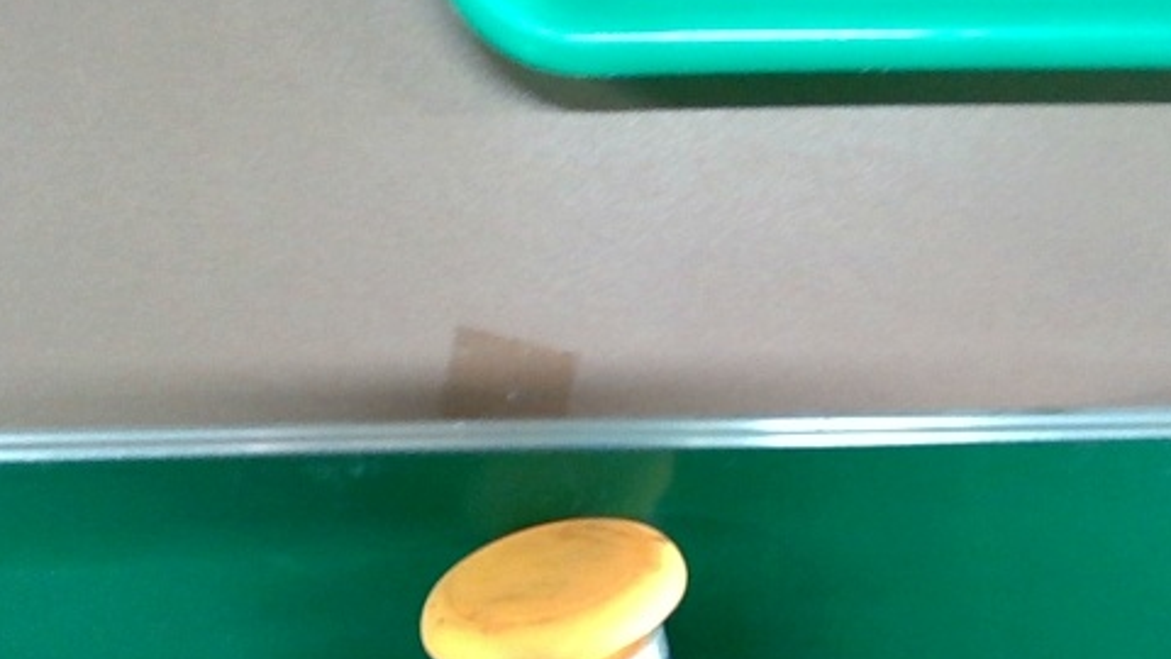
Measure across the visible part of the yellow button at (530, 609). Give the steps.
Actual size ≈ 3.8 cm
Edge pixels: (420, 628), (683, 584)
Size in the image = √((683 - 420)² + (628 - 584)²) = 267 px
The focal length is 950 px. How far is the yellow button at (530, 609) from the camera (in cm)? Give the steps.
Distance from the camera = focal length · actual size / size in the image = 950 · 3.8 / 267 = 13.5 cm
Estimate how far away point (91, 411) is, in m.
0.219
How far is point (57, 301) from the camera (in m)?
0.213
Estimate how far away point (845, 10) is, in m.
0.195
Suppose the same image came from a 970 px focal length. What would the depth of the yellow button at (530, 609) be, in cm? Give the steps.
Distance from the camera = focal length · actual size / size in the image = 970 · 3.8 / 267 = 13.8 cm
